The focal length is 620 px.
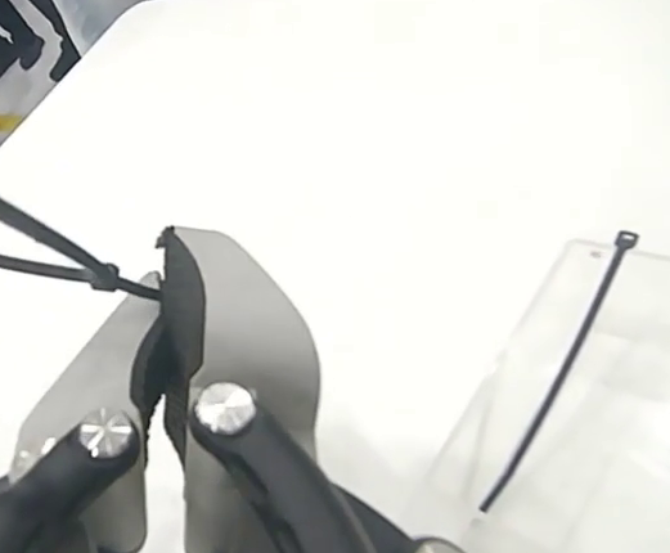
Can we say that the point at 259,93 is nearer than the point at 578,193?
No

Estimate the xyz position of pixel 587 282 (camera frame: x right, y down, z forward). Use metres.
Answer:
(0.087, 0.002, 0.244)

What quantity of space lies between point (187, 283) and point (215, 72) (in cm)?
38.1

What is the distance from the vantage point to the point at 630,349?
8.87 inches

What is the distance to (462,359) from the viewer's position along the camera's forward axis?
24.2 centimetres

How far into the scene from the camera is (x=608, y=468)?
20.6 centimetres

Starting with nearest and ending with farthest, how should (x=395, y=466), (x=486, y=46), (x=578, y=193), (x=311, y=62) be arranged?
(x=395, y=466) < (x=578, y=193) < (x=486, y=46) < (x=311, y=62)

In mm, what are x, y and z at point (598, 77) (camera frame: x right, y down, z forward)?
(110, -87, 297)

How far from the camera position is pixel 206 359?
0.091 metres

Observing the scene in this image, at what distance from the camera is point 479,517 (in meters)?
0.208

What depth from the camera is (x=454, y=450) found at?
0.223 m

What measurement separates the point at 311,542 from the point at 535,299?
192mm

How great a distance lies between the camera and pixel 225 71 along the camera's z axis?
17.25 inches

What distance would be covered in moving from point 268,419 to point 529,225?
0.672 feet

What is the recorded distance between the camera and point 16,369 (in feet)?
1.079

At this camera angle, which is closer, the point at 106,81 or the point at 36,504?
the point at 36,504

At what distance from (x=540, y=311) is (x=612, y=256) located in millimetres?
32
